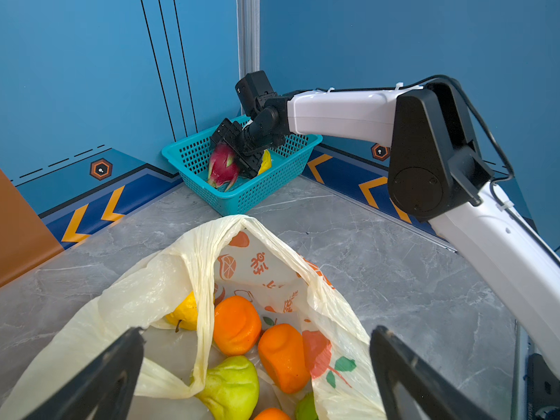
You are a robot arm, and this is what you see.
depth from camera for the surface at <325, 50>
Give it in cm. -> 55.6 centimetres
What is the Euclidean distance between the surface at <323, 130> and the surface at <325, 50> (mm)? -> 321 millimetres
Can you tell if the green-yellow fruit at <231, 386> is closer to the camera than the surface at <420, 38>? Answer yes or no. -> Yes
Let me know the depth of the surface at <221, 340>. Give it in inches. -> 12.8 inches
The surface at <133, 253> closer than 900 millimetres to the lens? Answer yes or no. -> Yes
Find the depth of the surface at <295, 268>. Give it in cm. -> 24.2 centimetres
